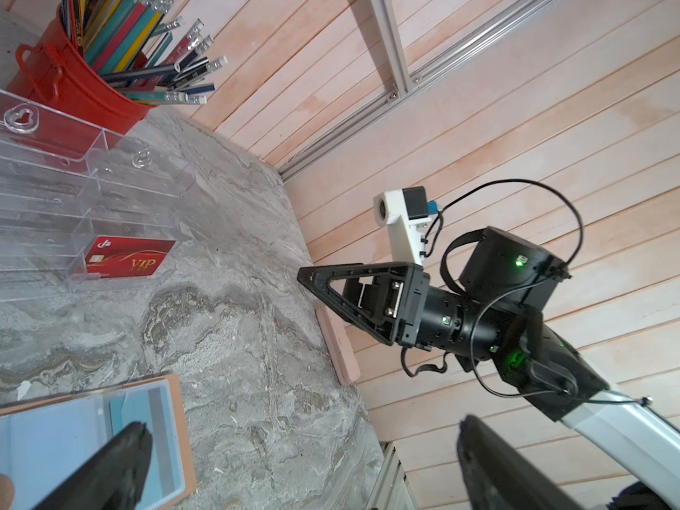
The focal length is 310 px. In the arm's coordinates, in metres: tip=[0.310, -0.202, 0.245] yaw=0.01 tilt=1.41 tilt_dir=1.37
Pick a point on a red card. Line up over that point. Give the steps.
Red card: at (120, 257)
Spot straight below the gripper: below the picture
Gap right in the picture: about -0.022 m
Gap up in the picture: about 0.195 m
Picture right, in the arm's axes = (cos(yaw), sin(yaw)) = (cos(0.01), sin(0.01)) = (1.000, 0.010)
Picture up, in the arm's axes = (-sin(yaw), cos(yaw)) = (-0.010, 1.000)
Move = gap right * picture right + gap up * picture up = -0.022 * (1.000, 0.010) + 0.195 * (-0.010, 1.000) = (-0.024, 0.195) m
Target = tip + move = (0.310, -0.202) + (-0.024, 0.195) = (0.286, -0.007) m
Distance to move = sqrt((-0.024)^2 + 0.195^2) = 0.196 m
Lined up to begin with (within 0.02 m)? 0.196 >= 0.02, so no
